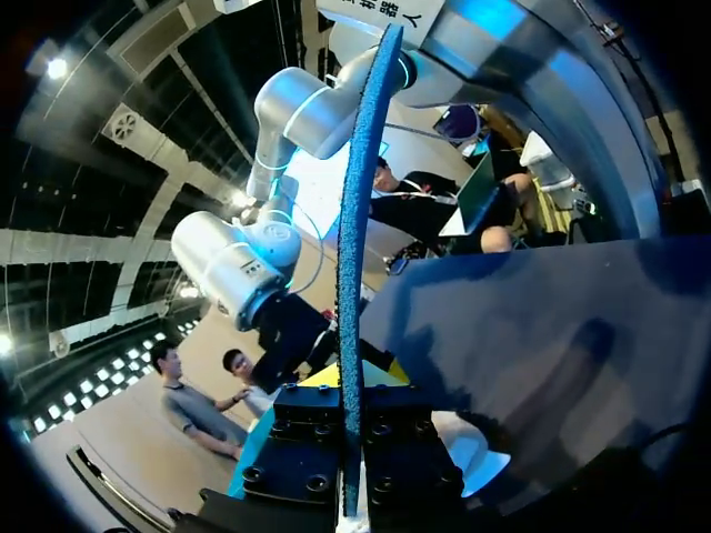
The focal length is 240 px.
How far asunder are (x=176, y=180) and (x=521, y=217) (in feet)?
16.50

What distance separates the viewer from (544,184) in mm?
1073

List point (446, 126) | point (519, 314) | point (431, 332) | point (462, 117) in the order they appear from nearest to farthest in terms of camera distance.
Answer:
1. point (519, 314)
2. point (431, 332)
3. point (462, 117)
4. point (446, 126)

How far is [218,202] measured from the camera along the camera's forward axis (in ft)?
15.74

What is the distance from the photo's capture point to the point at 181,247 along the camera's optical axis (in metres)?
0.28

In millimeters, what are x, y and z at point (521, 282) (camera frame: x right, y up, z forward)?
(281, -18, 320)

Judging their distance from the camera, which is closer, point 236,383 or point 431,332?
point 431,332

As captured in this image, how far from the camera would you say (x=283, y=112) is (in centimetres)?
31.2

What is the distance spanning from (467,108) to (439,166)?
2.346 feet

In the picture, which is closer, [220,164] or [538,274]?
[538,274]

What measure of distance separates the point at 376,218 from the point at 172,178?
13.413 ft

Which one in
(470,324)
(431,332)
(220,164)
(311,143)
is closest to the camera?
(311,143)

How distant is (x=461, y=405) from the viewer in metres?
0.28

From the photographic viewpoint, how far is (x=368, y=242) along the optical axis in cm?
216.9

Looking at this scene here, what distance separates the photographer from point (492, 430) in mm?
200

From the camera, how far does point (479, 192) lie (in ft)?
3.02

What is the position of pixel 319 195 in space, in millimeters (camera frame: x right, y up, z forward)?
(-290, 642, 1905)

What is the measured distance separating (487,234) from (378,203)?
753 mm

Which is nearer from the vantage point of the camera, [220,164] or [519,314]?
[519,314]

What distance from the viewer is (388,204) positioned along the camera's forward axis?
56.07 inches

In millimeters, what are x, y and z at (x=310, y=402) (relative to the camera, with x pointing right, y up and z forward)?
(-15, -45, 71)

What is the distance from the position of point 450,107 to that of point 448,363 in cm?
234.5
